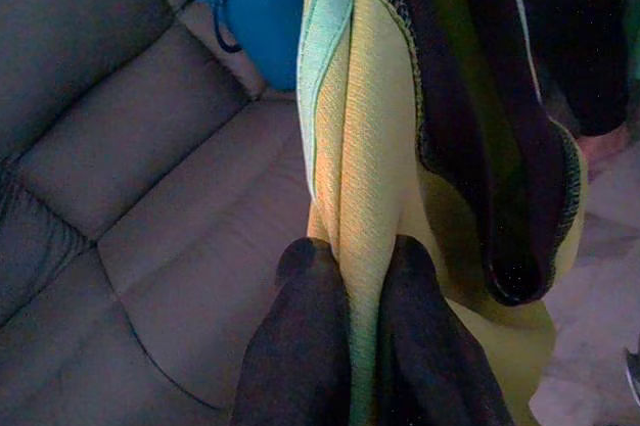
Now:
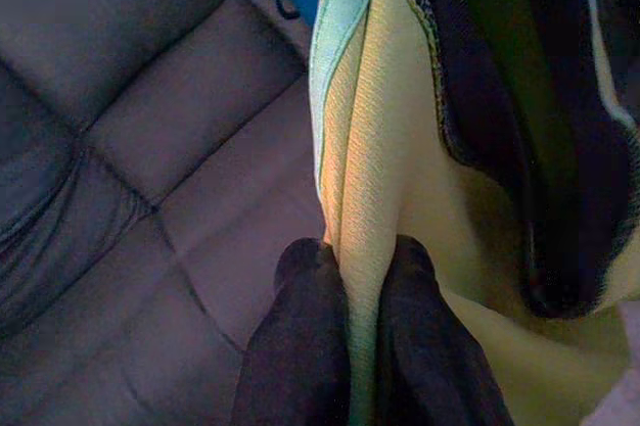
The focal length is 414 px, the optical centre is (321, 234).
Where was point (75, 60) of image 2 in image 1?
[1, 91]
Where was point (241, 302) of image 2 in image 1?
[185, 341]
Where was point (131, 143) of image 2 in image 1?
[66, 176]
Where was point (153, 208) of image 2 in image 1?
[91, 244]
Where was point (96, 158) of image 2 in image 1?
[26, 193]
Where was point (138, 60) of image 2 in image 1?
[73, 91]
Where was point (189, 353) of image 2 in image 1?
[129, 398]
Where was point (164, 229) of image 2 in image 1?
[102, 265]
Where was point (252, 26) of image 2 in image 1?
[193, 58]
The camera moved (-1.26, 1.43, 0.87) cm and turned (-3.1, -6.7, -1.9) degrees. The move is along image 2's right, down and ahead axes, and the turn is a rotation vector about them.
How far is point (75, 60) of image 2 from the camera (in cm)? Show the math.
Same point in image 1: (1, 91)
Lens distortion: small
Without the rotation = (1, 91) rotated by (3.1, 6.7, 1.9) degrees = (72, 68)
Parallax in y = 68 − 60 = 8 px, too small to triangulate
Estimated depth ≈ 86.9 cm
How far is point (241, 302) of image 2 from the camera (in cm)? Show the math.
Same point in image 1: (185, 341)
Lens distortion: small
Without the rotation = (185, 341) rotated by (3.1, 6.7, 1.9) degrees = (235, 311)
Parallax in y = 311 − 302 = 9 px, too small to triangulate
Estimated depth ≈ 61.7 cm
